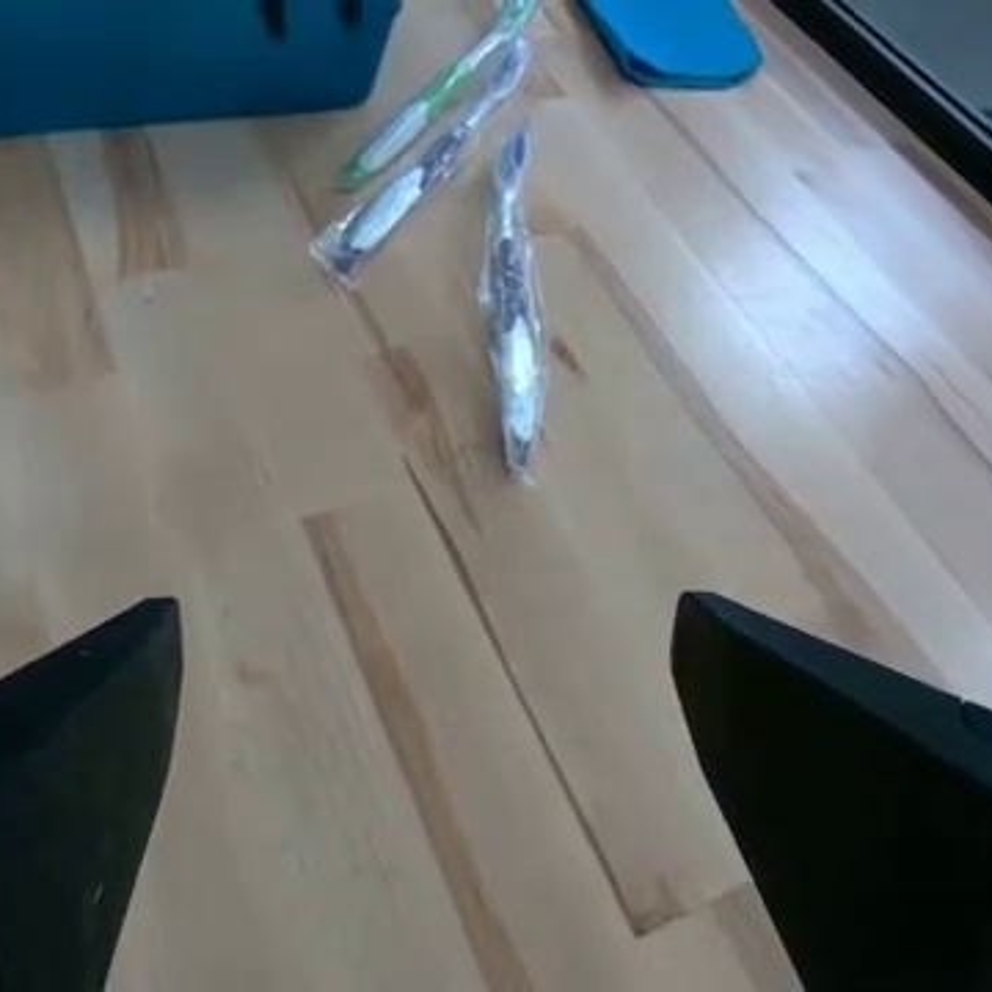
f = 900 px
the plastic-wrapped toothbrush seen at (354, 235) along-axis offset from fingertips (cm) = 30
the plastic-wrapped toothbrush seen at (354, 235) offset above or below gripper aim (wrist camera) (cm) = 2 up
